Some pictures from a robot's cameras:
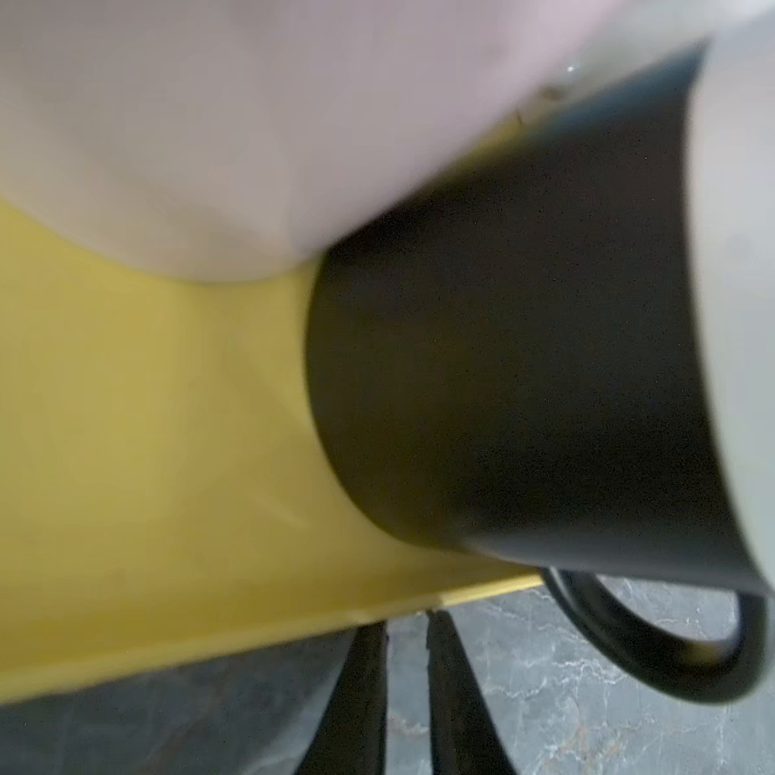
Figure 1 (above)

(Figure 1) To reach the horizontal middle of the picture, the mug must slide left.
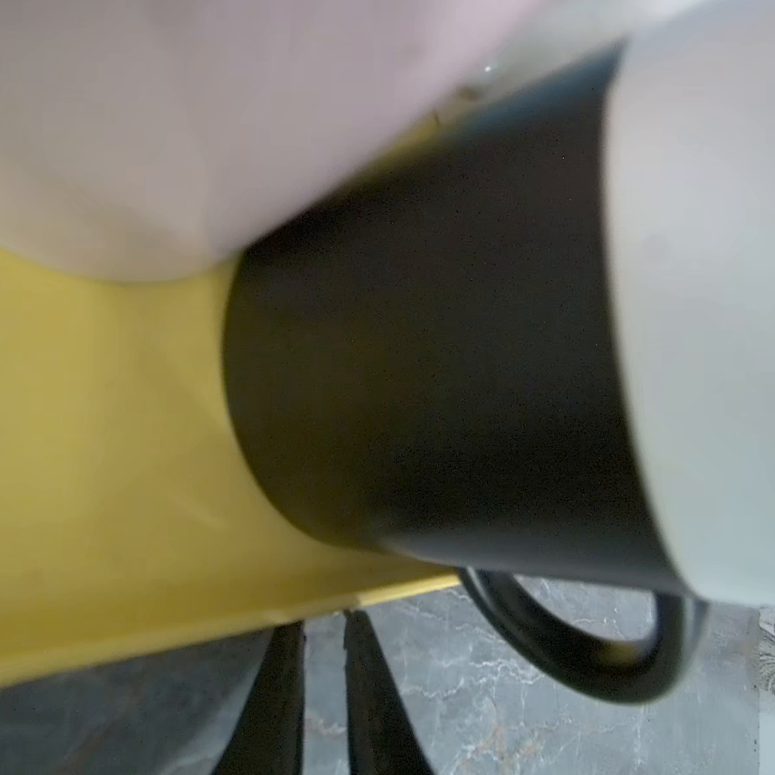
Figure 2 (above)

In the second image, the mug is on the right.
